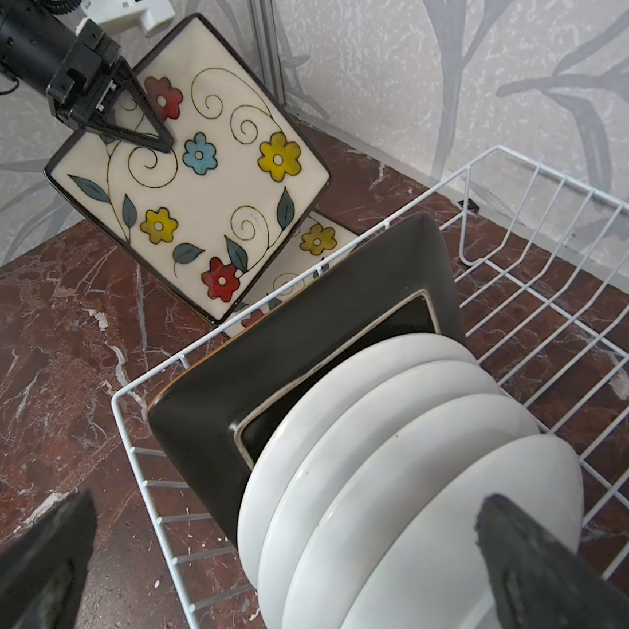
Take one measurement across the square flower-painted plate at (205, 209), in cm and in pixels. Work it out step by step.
Physical size ≈ 21.2 cm
Edges: (128, 249), (269, 97)
Size in the image = √((269 − 128)² + (249 − 97)²) = 207 px
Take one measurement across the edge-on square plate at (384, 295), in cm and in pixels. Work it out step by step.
Physical size ≈ 19.9 cm
Edges: (185, 479), (446, 249)
Size in the image = √((446 − 185)² + (479 − 249)²) = 348 px
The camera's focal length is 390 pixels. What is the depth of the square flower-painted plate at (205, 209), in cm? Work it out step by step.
Depth = focal length × physical size / size in the image = 390 × 21.2 / 207 = 39.9 cm
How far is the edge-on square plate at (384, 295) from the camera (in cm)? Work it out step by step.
Depth = focal length × physical size / size in the image = 390 × 19.9 / 348 = 22.3 cm
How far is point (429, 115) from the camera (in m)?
0.552
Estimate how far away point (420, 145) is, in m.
0.592
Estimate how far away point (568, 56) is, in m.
0.388
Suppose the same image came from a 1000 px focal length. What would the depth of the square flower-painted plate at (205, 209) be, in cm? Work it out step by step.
Depth = focal length × physical size / size in the image = 1000 × 21.2 / 207 = 102.4 cm
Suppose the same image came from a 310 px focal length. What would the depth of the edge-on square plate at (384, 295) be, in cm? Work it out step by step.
Depth = focal length × physical size / size in the image = 310 × 19.9 / 348 = 17.7 cm
